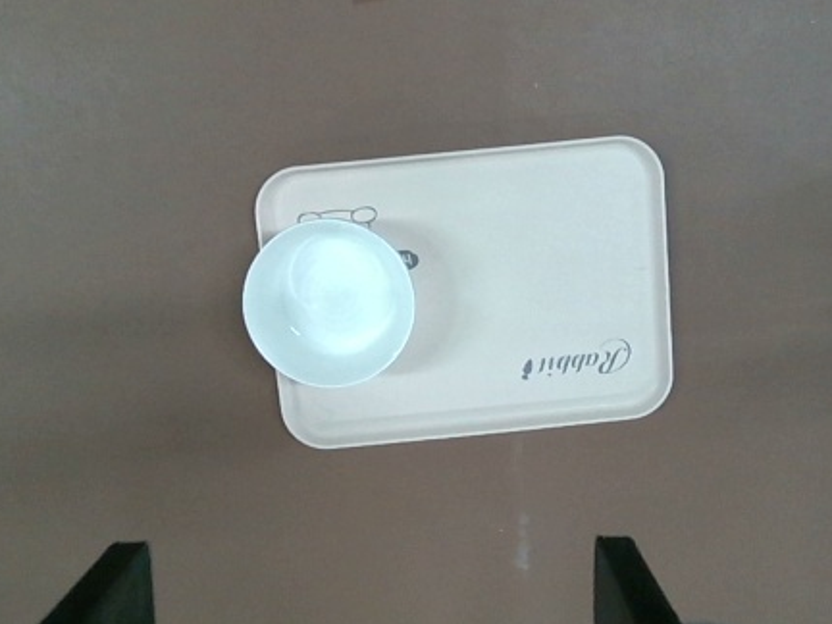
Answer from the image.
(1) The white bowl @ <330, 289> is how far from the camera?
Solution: The depth is 55.7 cm.
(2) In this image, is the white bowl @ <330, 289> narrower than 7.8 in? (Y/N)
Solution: Y
